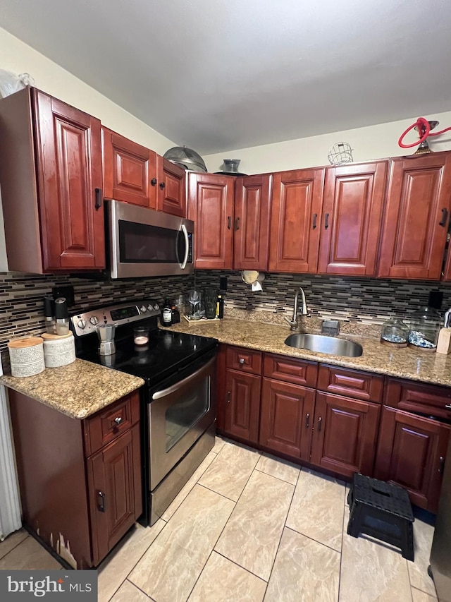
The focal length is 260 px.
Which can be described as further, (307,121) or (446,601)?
(307,121)

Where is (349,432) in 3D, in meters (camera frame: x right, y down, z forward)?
(0.77, 0.82, 1.59)

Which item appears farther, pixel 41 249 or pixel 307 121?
pixel 307 121

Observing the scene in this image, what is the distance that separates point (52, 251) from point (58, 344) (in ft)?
1.52

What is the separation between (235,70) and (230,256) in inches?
44.9

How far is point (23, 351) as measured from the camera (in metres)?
1.13

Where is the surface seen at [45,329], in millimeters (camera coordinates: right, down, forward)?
(-997, 160, 1414)

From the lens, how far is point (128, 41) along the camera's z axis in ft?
3.94

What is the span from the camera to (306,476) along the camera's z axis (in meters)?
1.73

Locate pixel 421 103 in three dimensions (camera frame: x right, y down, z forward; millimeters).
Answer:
(1223, -1229, 1592)

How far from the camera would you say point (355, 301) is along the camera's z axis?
2025 mm

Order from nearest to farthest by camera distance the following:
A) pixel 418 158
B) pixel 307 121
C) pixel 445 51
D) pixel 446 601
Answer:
pixel 446 601, pixel 445 51, pixel 418 158, pixel 307 121

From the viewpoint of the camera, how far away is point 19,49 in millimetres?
1223

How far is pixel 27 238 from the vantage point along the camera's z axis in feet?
3.61

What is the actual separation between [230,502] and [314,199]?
202 centimetres

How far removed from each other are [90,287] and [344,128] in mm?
2153

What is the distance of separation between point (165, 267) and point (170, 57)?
1082mm

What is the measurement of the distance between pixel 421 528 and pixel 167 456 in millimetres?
1463

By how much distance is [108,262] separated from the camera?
4.49ft

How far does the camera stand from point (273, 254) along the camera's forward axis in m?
1.97

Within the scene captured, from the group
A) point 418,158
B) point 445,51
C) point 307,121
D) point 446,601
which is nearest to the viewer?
point 446,601

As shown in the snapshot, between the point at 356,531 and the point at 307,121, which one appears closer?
the point at 356,531

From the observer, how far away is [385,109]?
65.6 inches
